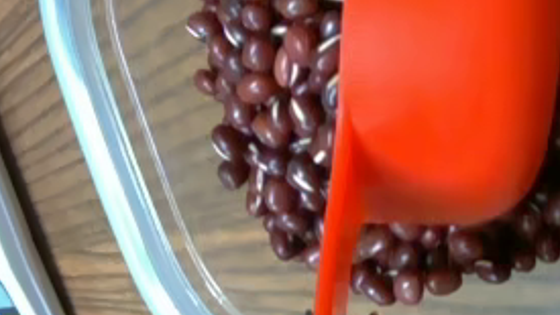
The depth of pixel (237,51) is 13.4 cm.
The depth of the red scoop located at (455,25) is 9.1 cm.
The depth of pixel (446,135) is 9.4 cm.
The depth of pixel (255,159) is 13.8 cm.
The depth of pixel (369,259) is 12.9 cm.
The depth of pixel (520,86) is 9.2 cm.
